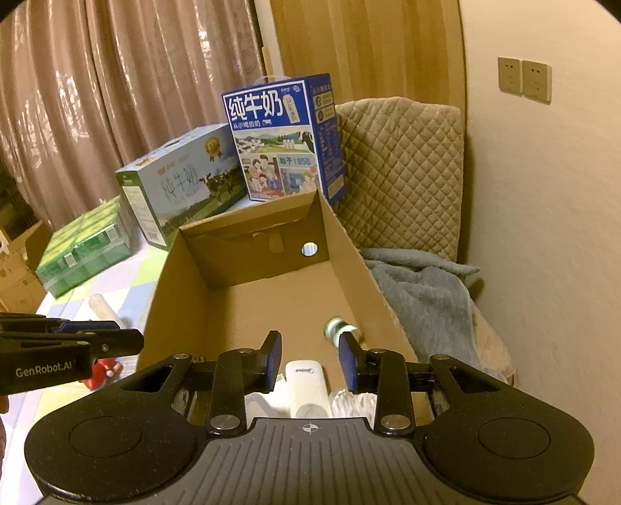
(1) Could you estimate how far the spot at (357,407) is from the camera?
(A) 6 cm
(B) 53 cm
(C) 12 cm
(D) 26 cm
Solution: (D)
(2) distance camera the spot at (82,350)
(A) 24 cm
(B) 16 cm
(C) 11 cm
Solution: (C)
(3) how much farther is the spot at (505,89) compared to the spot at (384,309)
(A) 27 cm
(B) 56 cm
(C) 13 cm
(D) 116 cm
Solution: (A)
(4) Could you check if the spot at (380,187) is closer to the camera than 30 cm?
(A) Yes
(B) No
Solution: (B)
